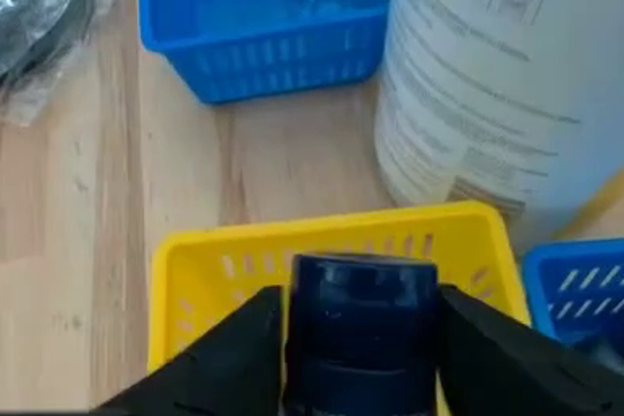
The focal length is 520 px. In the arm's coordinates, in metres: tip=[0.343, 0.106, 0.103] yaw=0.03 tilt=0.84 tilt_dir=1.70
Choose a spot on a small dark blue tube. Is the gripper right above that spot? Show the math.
Small dark blue tube: pixel (362, 347)
Spot straight below the gripper: (354, 305)
Offset right in the image ≈ 0.002 m
Offset up in the image ≈ -0.013 m
Image right, in the arm's axes = (cos(yaw), sin(yaw)) = (cos(0.03), sin(0.03)) = (1.000, 0.030)
Image up, in the arm's axes = (-sin(yaw), cos(yaw)) = (-0.030, 1.000)
Move = offset right × image right + offset up × image up = 0.002 × (1.000, 0.030) + (-0.013) × (-0.030, 1.000) = (0.002, -0.013) m
Target = tip + move = (0.343, 0.106) + (0.002, -0.013) = (0.345, 0.093) m
Length of the move = √(0.002² + (-0.013)²) = 0.013 m
Lined up (within 0.02 m)? 0.013 < 0.02, so yes
